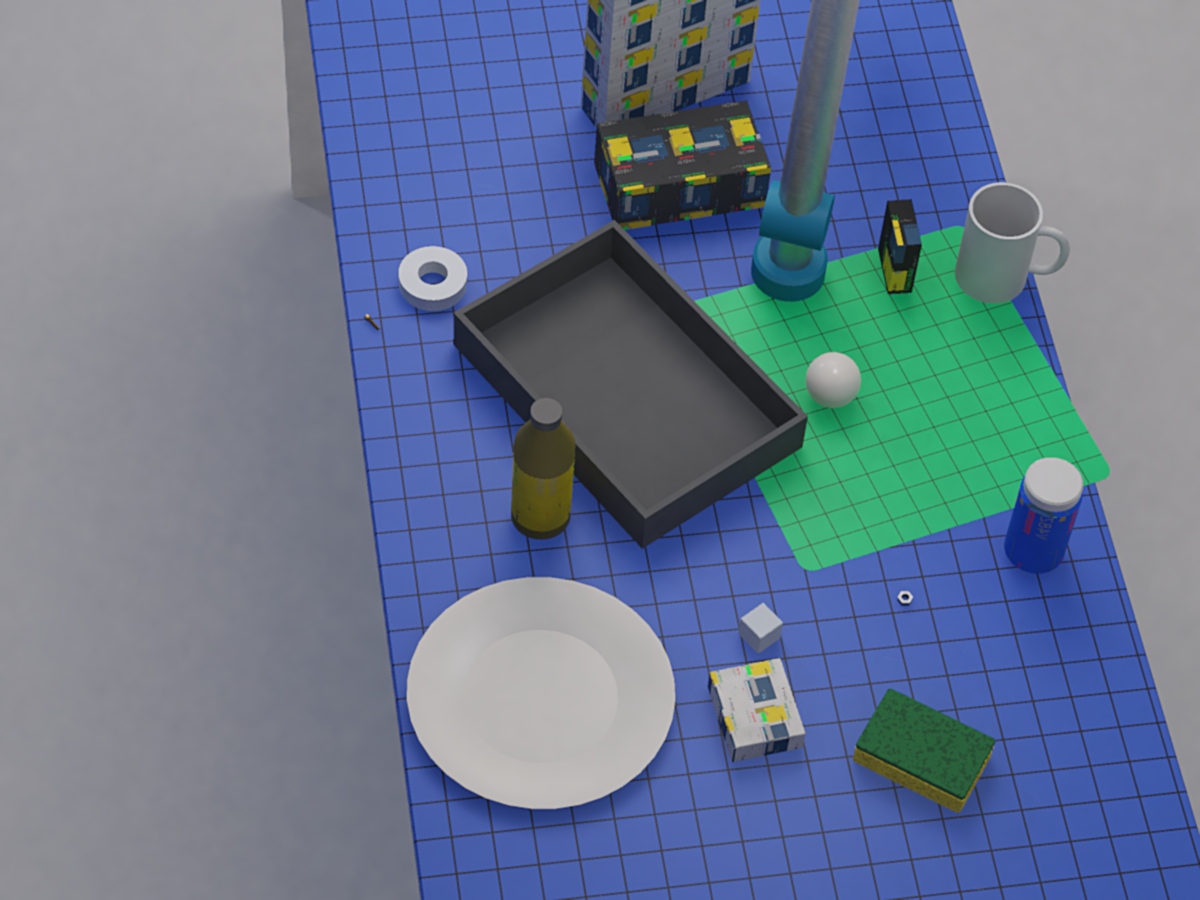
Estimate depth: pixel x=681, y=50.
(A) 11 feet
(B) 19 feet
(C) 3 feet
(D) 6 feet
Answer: (A)
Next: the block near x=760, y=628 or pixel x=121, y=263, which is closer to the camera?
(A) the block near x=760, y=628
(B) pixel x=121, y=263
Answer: (A)
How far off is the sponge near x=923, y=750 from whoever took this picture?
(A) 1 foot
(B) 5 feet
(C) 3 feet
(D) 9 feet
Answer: (D)
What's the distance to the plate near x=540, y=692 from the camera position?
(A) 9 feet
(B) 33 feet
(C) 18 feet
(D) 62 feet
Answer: (A)
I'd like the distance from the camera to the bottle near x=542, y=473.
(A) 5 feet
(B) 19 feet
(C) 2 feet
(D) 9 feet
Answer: (D)
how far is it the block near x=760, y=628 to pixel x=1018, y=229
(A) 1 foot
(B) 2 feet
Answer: (B)
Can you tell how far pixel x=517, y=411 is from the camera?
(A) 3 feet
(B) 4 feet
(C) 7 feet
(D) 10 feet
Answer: (D)
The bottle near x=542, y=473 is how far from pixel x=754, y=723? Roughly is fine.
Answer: 1 foot
